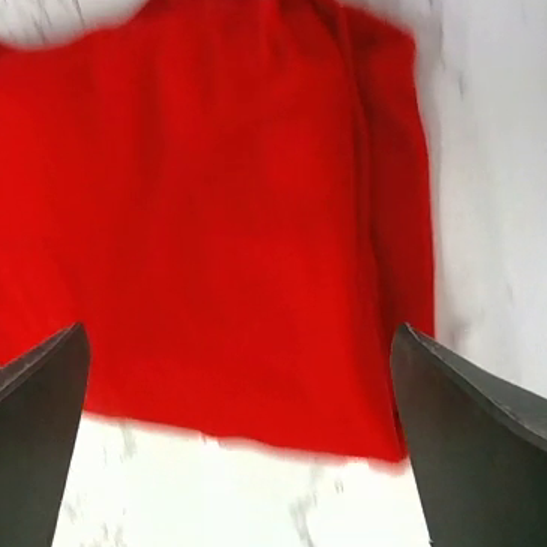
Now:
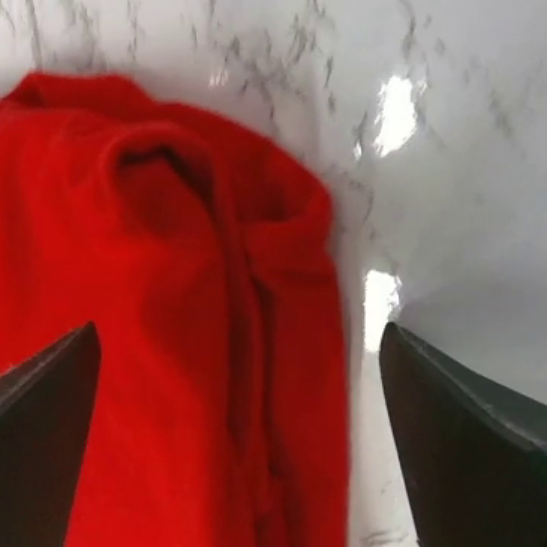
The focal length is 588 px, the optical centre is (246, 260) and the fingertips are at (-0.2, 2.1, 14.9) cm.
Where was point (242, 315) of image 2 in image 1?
[357, 126]
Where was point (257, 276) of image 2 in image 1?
[364, 97]
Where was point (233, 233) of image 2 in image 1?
[350, 62]
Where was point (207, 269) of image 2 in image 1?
[338, 84]
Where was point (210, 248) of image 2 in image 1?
[339, 71]
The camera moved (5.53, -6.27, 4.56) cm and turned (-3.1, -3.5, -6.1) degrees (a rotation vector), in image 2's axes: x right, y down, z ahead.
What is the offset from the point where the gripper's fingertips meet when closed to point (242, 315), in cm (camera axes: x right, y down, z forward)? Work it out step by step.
Same point in image 1: (357, 126)
Lens distortion: small
Without the rotation = (357, 126) rotated by (3.1, 3.5, 6.1) degrees = (412, 105)
Parallax in y = 105 - 315 = -210 px
Pixels from centre = 105 - 260 = -155 px
Depth = (focal length * move down - pixels from centre * move ahead) / parallax = (588 * (-6.27) - (-155) * 4.56) / (-210) = (-3686.76 - (-706.8)) / (-210) = -2979.96 / (-210) = 14.2 cm
Right of the camera = (x - centre x) * depth / focal length = (242 - 246) * 14.2 / 588 = -0.1 cm
Down from the camera = (y - centre y) * depth / focal length = (315 - 260) * 14.2 / 588 = 1.3 cm
Offset = (right, down, depth) - fingertips = (-0.1, 1.3, 14.2) - (-0.2, 2.1, 14.9) = (0.1, -0.8, -0.7) cm
Between the fingers? maybe
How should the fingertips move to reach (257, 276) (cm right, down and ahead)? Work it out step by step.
Same point in image 1: (364, 97)
Lens distortion: small
Without the rotation = (364, 97) rotated by (3.1, 3.5, 6.1) degrees = (423, 75)
Parallax in y = 75 - 276 = -201 px
Pixels from centre = 75 - 260 = -185 px
Depth = (focal length * move down - pixels from centre * move ahead) / parallax = (588 * (-6.27) - (-185) * 4.56) / (-201) = (-3686.76 - (-843.6)) / (-201) = -2843.16 / (-201) = 14.1 cm
Right of the camera = (x - centre x) * depth / focal length = (257 - 246) * 14.1 / 588 = 0.3 cm
Down from the camera = (y - centre y) * depth / focal length = (276 - 260) * 14.1 / 588 = 0.4 cm
Offset = (right, down, depth) - fingertips = (0.3, 0.4, 14.1) - (-0.2, 2.1, 14.9) = (0.5, -1.7, -0.8) cm
Between the fingers? maybe
